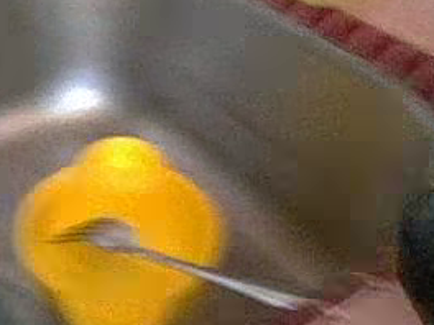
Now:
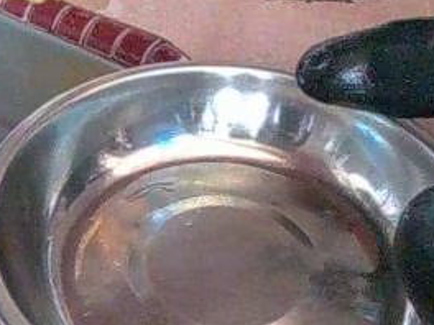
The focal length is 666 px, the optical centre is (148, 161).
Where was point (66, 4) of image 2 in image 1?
[342, 13]
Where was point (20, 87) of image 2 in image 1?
[270, 88]
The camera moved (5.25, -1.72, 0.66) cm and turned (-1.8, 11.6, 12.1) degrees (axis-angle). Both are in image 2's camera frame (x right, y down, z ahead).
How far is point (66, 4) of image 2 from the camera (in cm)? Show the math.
In image 1: (342, 13)
Lens distortion: small
Without the rotation = (342, 13) rotated by (1.8, -11.6, -12.1) degrees = (168, -26)
Disparity in x = 168 − 66 = 102 px
Pixels from centre = 168 − 148 = 20 px
Depth = (focal length × move right − pixels from centre × move ahead) / disparity = (666 × 5.25 − 20 × 0.66) / 102 = (3496.5 − 13.2) / 102 = 3483.3 / 102 = 34.1 cm
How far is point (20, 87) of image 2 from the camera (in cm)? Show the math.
In image 1: (270, 88)
Lens distortion: small
Without the rotation = (270, 88) rotated by (1.8, -11.6, -12.1) degrees = (115, 58)
Disparity in x = 115 − 20 = 95 px
Pixels from centre = 115 − 148 = -33 px
Depth = (focal length × move right − pixels from centre × move ahead) / disparity = (666 × 5.25 − (-33) × 0.66) / 95 = (3496.5 − (-21.78)) / 95 = 3518.28 / 95 = 37.0 cm
